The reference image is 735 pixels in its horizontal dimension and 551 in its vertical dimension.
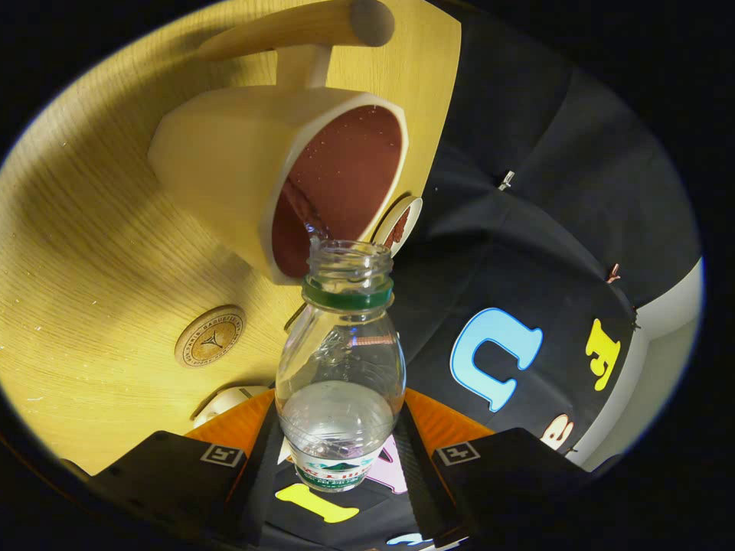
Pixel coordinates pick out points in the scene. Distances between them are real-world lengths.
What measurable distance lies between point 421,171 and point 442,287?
390mm

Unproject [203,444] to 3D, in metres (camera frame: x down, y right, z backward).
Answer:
(0.071, -0.058, -0.056)

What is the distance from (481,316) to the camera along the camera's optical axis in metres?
0.706

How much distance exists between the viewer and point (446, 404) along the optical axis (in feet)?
1.921

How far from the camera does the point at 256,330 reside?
1.112 feet

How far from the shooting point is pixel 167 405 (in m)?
0.217

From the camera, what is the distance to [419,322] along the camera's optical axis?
2.256ft

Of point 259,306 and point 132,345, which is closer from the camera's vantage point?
point 132,345

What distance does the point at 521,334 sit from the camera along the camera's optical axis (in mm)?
684

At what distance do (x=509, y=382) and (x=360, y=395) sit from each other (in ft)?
2.488

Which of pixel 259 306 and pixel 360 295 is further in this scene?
pixel 259 306

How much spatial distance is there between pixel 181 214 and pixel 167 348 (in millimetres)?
155

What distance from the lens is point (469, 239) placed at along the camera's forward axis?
84.7cm

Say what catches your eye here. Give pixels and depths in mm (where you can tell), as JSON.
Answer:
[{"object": "wooden rod", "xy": [311, 26]}, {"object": "round wooden coaster", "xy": [210, 336], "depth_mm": 227}, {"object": "cream cup", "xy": [227, 152]}, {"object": "clear plastic bottle", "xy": [341, 367]}, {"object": "wooden table", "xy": [73, 252]}]

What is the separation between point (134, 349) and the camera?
133 mm

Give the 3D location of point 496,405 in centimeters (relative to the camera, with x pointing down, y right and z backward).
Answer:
(43.6, 40.2, -58.3)

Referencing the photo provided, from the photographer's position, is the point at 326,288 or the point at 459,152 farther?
the point at 459,152

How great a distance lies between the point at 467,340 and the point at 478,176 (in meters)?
0.717
